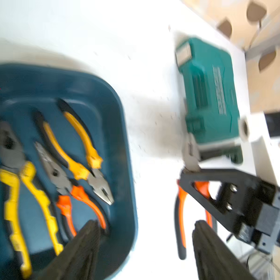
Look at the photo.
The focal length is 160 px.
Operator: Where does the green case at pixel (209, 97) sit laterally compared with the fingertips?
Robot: right 15.1cm
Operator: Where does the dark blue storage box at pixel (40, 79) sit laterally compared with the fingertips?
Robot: left 13.0cm
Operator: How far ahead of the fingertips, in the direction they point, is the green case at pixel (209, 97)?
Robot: 31.7cm
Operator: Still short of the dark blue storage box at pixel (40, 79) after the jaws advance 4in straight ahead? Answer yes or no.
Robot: yes
